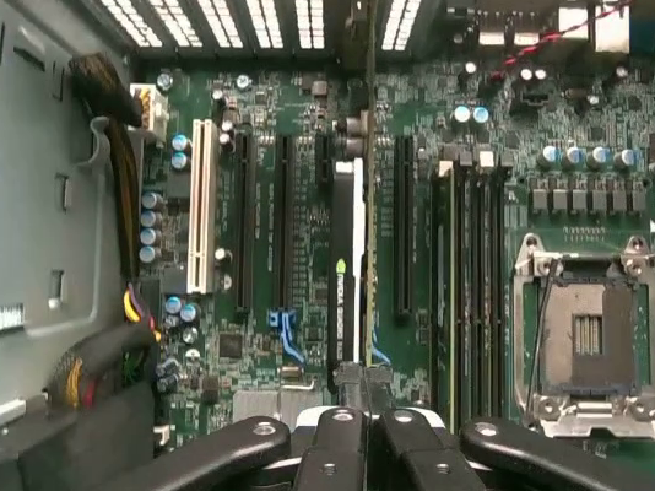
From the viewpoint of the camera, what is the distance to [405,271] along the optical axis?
0.24 metres

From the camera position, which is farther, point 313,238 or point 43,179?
point 313,238

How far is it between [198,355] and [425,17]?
193 mm

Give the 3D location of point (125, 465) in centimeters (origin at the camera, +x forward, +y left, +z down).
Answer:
(19.4, 8.0, 8.8)

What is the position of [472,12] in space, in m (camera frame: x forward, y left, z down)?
(0.232, -0.072, -0.114)

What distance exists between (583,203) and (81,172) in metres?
0.24

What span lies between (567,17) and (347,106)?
114mm

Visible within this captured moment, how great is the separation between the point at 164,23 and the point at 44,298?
13.1cm

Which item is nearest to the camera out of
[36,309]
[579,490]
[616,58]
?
[579,490]

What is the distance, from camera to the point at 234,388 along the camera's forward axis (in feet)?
0.80

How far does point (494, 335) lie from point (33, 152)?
218 millimetres

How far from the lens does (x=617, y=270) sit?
24.5 centimetres

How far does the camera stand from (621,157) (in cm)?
24.3

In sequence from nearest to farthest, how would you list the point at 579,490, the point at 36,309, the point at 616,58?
1. the point at 579,490
2. the point at 36,309
3. the point at 616,58

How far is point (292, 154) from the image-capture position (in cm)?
25.1

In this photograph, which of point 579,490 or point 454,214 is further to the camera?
point 454,214

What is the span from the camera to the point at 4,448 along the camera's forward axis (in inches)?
5.40

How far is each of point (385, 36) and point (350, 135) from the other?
5.1 cm

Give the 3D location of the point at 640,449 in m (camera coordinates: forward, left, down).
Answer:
(0.243, -0.160, 0.104)

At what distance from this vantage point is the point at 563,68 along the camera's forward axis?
24.9 cm

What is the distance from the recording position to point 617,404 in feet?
0.79

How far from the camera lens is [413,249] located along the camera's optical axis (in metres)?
0.25

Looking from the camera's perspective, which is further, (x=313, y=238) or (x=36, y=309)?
(x=313, y=238)
